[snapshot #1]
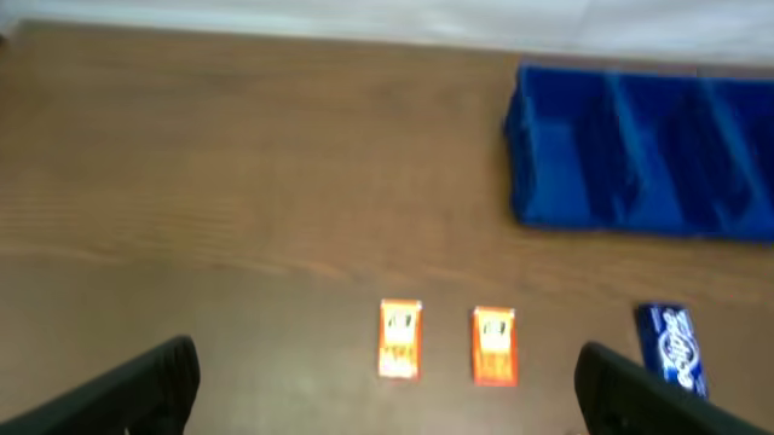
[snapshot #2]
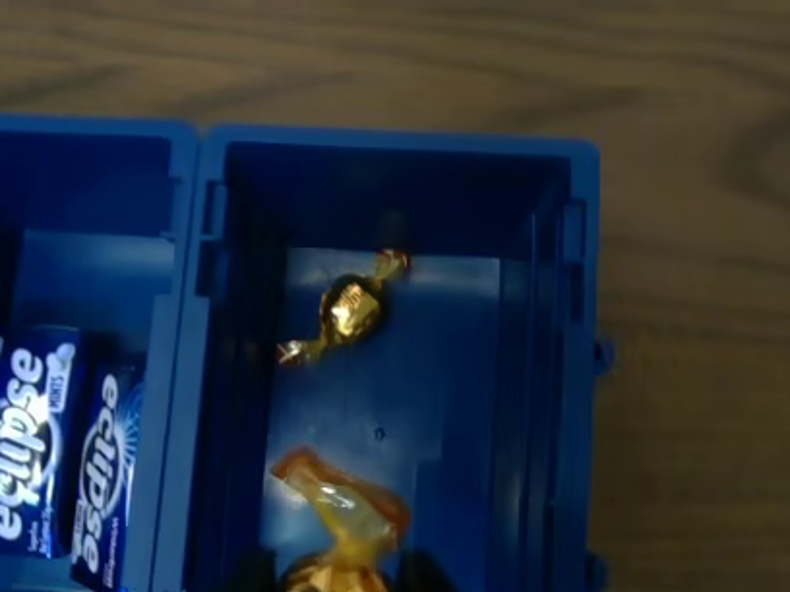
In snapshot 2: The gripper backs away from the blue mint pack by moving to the right.
